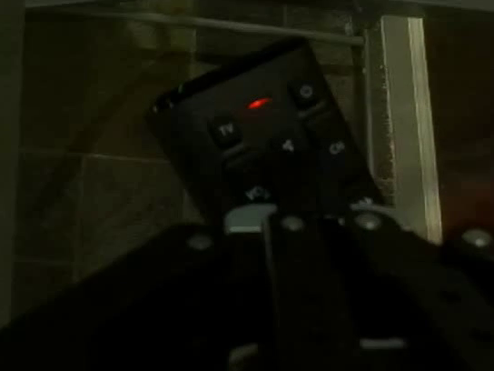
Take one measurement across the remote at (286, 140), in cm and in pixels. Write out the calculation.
True span ≈ 4.8 cm
Endpoints: (187, 190), (342, 113)
Apparent span = √((342 − 187)² + (190 − 113)²) = 173 px
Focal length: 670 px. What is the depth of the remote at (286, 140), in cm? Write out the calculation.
Distance = focal length × true span / apparent span = 670 × 4.8 / 173 = 18.6 cm
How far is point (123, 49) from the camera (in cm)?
100.4
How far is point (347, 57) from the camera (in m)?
1.08
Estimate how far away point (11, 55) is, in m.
0.21
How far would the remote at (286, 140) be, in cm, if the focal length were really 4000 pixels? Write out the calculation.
Distance = focal length × true span / apparent span = 4000 × 4.8 / 173 = 111.0 cm
